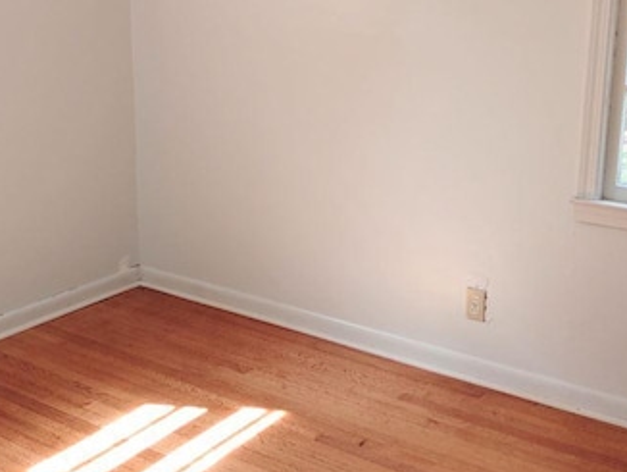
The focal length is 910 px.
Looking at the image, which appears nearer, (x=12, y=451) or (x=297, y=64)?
(x=12, y=451)

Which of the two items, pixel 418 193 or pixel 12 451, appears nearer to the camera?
pixel 12 451

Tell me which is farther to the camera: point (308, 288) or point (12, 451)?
point (308, 288)

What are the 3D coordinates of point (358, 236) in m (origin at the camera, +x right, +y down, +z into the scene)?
(0.17, 0.00, 3.44)

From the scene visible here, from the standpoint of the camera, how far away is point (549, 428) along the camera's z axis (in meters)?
2.98

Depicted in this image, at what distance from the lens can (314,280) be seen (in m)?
3.61

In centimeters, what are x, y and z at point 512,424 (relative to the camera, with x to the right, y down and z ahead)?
(63, 60, 299)

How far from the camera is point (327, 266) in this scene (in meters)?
3.56

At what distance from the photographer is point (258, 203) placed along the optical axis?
3.68m

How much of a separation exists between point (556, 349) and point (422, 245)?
1.89 ft

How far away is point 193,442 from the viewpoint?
2.84 m

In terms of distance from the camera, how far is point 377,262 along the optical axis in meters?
3.43

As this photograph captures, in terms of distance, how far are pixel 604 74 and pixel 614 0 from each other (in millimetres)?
218

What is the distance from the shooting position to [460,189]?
3163mm

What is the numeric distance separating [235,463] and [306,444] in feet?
0.80

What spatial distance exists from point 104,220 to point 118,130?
0.40m

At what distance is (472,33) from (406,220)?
710mm

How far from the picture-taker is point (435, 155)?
125 inches

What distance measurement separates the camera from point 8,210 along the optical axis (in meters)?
3.48

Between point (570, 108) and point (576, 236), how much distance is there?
409 mm

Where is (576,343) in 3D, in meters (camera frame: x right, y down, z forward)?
(0.86, 0.35, 3.06)
